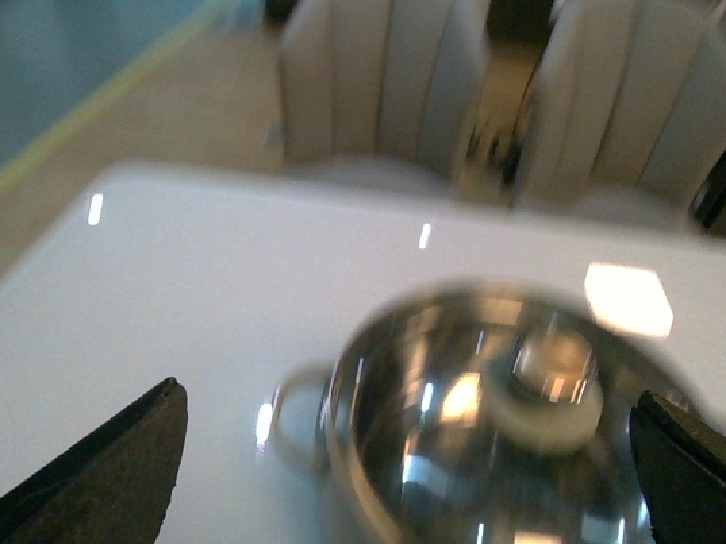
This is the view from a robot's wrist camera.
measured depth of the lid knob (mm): 291
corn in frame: no
